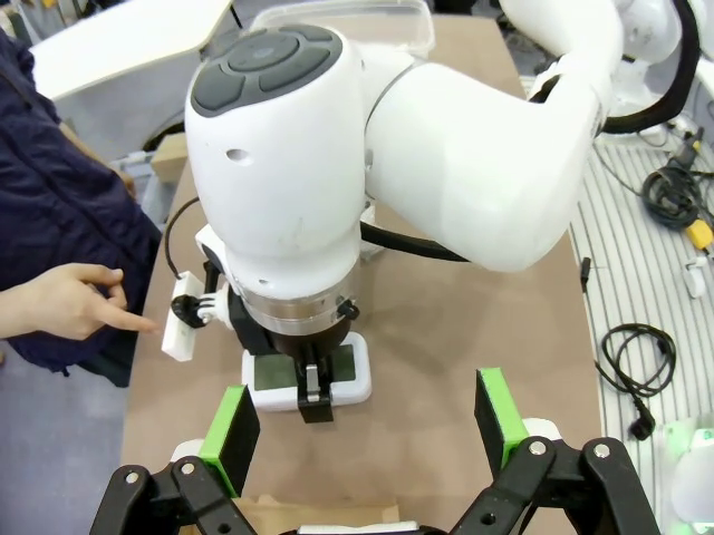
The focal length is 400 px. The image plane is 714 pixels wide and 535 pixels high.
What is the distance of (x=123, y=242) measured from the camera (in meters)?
0.622

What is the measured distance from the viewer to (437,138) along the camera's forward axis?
0.189 meters

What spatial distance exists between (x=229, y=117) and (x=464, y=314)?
1.291 feet

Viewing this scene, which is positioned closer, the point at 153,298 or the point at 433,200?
the point at 433,200

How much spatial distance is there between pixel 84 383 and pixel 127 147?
1.350m

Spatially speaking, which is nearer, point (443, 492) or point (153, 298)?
point (443, 492)

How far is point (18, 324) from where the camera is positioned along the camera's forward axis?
1.059 ft

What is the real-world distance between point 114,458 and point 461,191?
1743 millimetres

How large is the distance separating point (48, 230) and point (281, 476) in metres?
0.472

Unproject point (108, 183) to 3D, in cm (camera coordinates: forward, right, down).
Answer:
(59.3, -43.3, -15.5)

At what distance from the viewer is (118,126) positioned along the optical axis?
6.946 ft

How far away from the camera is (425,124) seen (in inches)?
7.49

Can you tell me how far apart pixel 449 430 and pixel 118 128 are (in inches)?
101.07

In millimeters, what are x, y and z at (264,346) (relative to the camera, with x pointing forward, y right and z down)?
(316, -76, 58)

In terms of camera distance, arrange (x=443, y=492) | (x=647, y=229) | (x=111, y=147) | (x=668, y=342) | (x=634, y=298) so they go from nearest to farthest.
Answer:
(x=443, y=492)
(x=668, y=342)
(x=634, y=298)
(x=647, y=229)
(x=111, y=147)

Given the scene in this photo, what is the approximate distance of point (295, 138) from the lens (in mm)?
153

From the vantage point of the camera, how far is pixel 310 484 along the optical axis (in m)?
0.403

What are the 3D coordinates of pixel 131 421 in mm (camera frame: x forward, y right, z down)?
(444, -298, 193)

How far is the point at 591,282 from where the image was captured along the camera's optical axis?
61.9cm

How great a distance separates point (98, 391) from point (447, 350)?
1642 mm

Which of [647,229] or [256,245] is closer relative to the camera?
[256,245]

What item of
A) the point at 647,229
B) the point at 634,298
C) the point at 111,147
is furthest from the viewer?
the point at 111,147

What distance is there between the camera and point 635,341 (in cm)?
56.2
